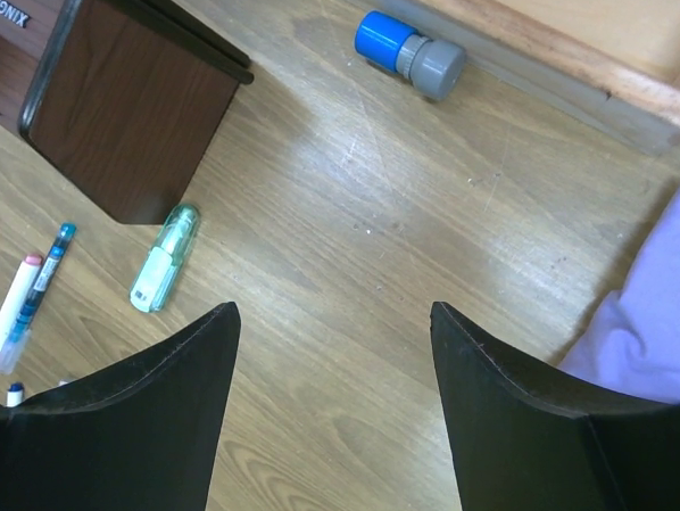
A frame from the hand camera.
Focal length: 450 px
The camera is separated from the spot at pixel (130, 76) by 9.3 inches.
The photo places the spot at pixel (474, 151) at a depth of 11.0 inches.
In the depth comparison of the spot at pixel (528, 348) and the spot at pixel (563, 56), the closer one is the spot at pixel (563, 56).
